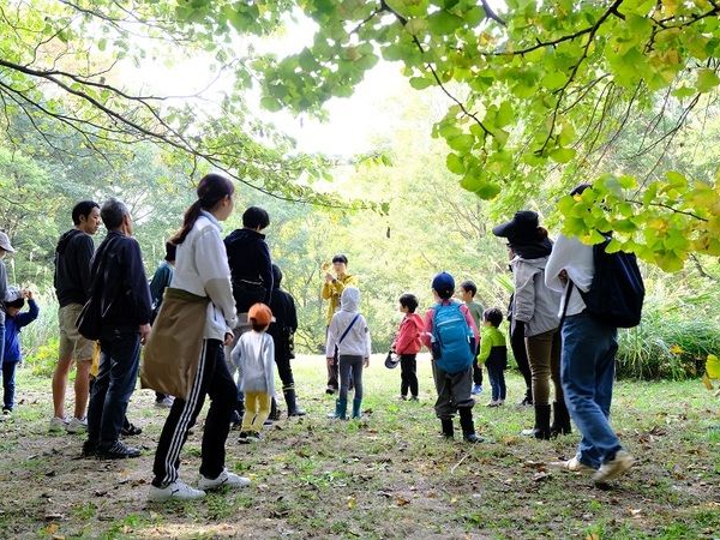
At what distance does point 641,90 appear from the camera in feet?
19.7

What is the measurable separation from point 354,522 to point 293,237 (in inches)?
1169

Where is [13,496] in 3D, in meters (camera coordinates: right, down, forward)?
(-2.16, 1.41, 4.06)

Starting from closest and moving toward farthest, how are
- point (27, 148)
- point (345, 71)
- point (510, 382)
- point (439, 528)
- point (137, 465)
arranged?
point (345, 71) → point (439, 528) → point (137, 465) → point (27, 148) → point (510, 382)

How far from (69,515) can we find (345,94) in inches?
111

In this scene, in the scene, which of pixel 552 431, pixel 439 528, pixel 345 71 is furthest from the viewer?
pixel 552 431

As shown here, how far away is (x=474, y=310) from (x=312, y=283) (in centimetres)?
2566

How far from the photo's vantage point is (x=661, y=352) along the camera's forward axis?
10.9m

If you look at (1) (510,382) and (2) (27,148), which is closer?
(2) (27,148)

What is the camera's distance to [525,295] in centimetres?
570

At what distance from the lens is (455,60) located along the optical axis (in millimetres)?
2244

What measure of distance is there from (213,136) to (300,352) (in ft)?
90.3

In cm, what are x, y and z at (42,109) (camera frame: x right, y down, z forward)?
(-260, -131, 534)

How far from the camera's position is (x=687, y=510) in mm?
3710

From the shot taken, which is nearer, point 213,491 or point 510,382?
point 213,491

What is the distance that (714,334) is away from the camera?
11.2 m

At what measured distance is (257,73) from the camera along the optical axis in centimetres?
488

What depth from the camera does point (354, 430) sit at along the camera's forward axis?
625 cm

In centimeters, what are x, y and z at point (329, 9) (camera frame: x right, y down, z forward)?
(-10, -88, 220)

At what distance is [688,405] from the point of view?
7758 mm

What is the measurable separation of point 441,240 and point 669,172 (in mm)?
22634

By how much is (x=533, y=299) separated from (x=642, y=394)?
4.47 meters
